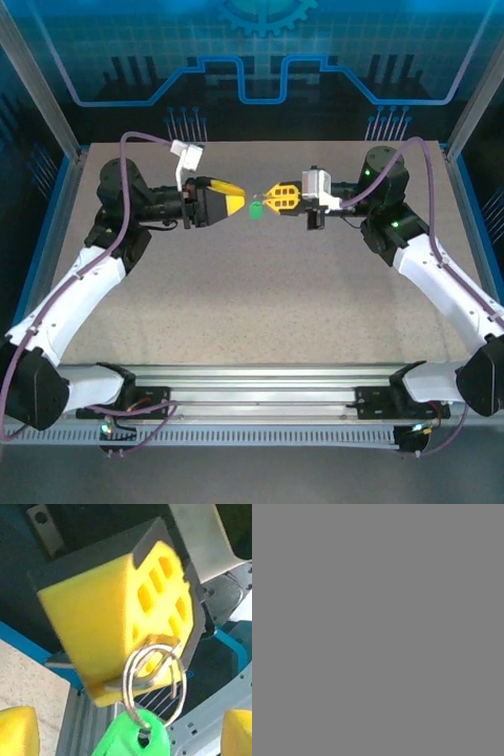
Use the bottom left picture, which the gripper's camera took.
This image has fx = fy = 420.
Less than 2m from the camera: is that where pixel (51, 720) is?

Yes.

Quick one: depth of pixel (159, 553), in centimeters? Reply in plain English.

From where the picture was taken, pixel (159, 553) is about 15.1cm away.

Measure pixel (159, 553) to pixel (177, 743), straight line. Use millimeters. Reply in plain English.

The Euclidean distance from pixel (159, 553) to pixel (177, 743) measures 432mm.

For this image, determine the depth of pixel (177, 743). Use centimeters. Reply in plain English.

Looking through the camera, pixel (177, 743) is about 54.4cm away.

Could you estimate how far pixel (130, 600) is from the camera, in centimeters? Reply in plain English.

Pixel (130, 600) sits 12.8cm from the camera.

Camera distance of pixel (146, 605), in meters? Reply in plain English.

The depth of pixel (146, 605) is 0.141m.

